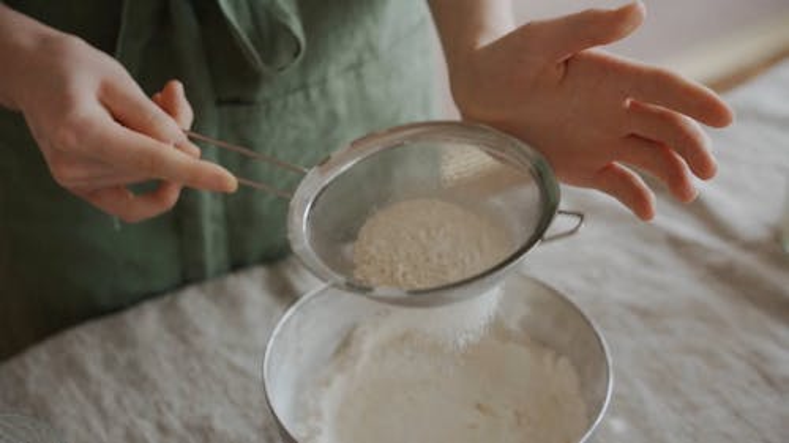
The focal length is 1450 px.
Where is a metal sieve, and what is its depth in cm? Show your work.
Location: (418, 175)
Edge pixels: (242, 182), (557, 188)
Size in pixels = sqrt((557 - 242)**2 + (188 - 182)**2) = 315 px
Physical size ~ 20.6 cm
Depth = focal length * physical size / size in pixels = 1450 * 20.6 / 315 = 94.8 cm
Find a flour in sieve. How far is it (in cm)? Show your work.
Location: (426, 245)
Edge pixels: (354, 251), (508, 238)
Size in pixels = sqrt((508 - 354)**2 + (251 - 238)**2) = 155 px
Physical size ~ 9.9 cm
Depth = focal length * physical size / size in pixels = 1450 * 9.9 / 155 = 92.6 cm
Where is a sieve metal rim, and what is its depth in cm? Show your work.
Location: (398, 139)
Edge pixels: (287, 227), (549, 171)
Size in pixels = sqrt((549 - 287)**2 + (227 - 171)**2) = 268 px
Physical size ~ 17.4 cm
Depth = focal length * physical size / size in pixels = 1450 * 17.4 / 268 = 94.1 cm
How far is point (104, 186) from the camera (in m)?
0.962
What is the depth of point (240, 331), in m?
1.067
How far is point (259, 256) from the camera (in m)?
1.171
